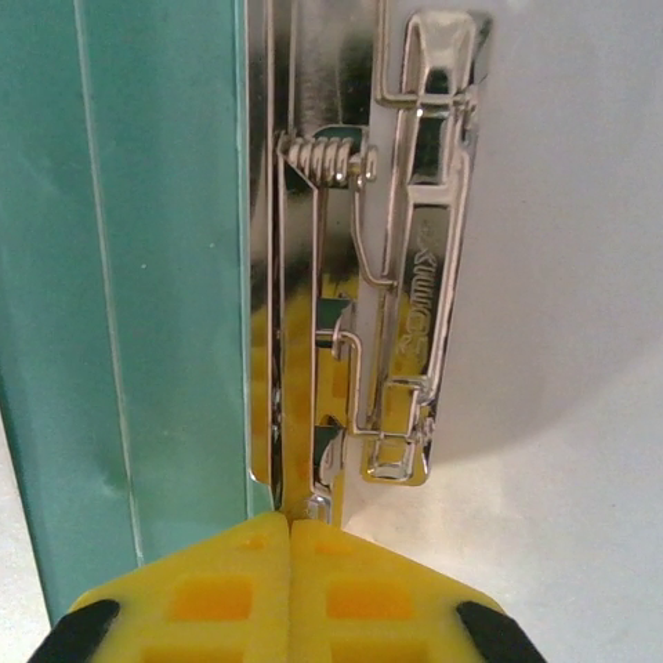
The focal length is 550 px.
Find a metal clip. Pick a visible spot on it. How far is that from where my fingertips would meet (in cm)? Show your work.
Where the fingertips would meet: pixel (290, 545), depth ≈ 9.3 cm
Metal clip: pixel (352, 289), depth ≈ 7.6 cm
Forward = object depth - fingertip depth = 7.6 - 9.3 = -1.7 cm
Right of the fingertips ≈ 0.9 cm
Down from the fingertips ≈ -4.3 cm
Distance = √(forward² + right² + down²) = √((-1.7)² + 0.9² + (-4.3)²) = 4.7 cm
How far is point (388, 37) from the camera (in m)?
0.065
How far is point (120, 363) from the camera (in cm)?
8.1
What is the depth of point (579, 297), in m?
0.081
